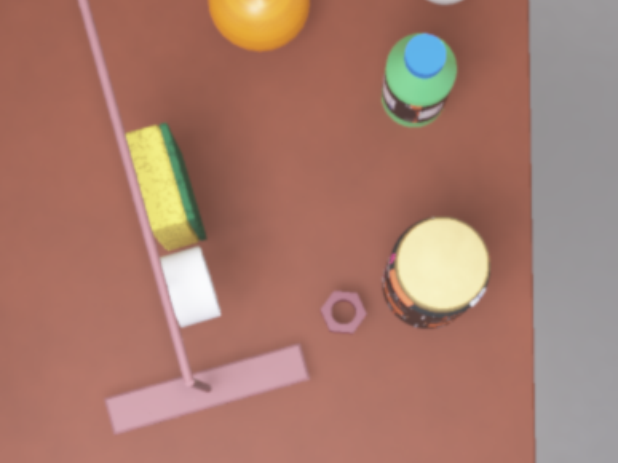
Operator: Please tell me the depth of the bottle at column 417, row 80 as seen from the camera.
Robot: 38 in
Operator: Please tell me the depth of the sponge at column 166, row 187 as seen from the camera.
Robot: 37 in
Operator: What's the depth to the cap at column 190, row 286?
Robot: 36 in
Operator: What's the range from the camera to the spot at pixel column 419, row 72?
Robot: 38 in
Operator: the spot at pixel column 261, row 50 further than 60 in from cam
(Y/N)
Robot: N
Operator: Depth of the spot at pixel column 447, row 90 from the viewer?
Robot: 39 in
